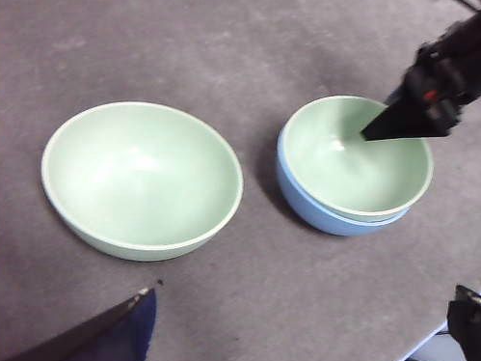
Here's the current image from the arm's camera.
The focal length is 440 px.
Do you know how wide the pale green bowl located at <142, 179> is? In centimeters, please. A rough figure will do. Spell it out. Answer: fourteen centimetres
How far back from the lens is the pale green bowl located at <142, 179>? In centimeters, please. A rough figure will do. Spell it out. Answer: thirty-eight centimetres
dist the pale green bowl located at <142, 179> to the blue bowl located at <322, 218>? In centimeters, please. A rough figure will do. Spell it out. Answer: sixteen centimetres
